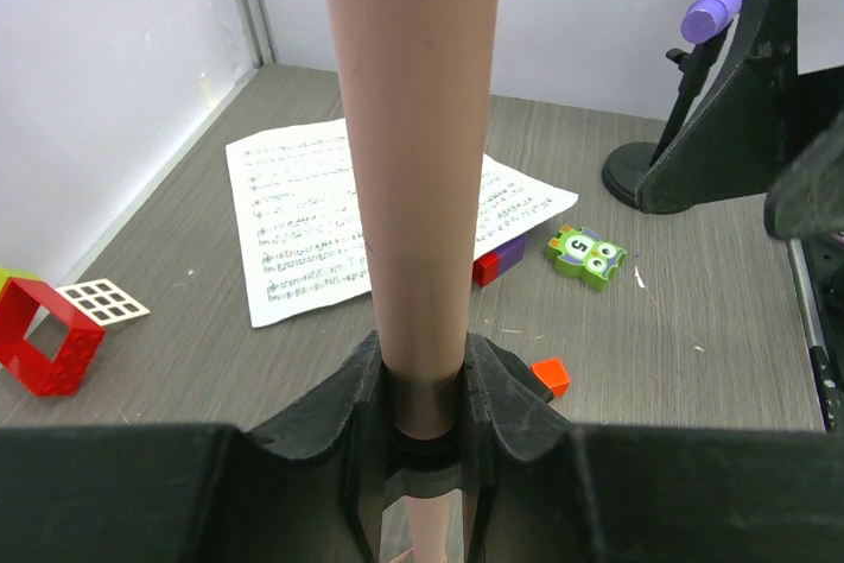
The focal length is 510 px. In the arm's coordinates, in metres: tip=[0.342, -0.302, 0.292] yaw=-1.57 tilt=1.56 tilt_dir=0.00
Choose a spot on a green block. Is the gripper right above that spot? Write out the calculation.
Green block: pixel (585, 257)
Where the gripper would land: (442, 553)
Offset right in the picture ≈ 0.148 m
Offset up in the picture ≈ 0.259 m
Picture right, in the arm's axes = (cos(yaw), sin(yaw)) = (cos(-1.57), sin(-1.57)) = (0.001, -1.000)
Picture up, in the arm's axes = (-sin(yaw), cos(yaw)) = (1.000, 0.001)
Move = offset right × picture right + offset up × picture up = 0.148 × (0.001, -1.000) + 0.259 × (1.000, 0.001) = (0.259, -0.148) m
New position = tip + move = (0.342, -0.302) + (0.259, -0.148) = (0.601, -0.450) m
Distance to move = √(0.259² + (-0.148)²) = 0.298 m
Lined up (within 0.02 m)? 0.298 ≥ 0.02, so no
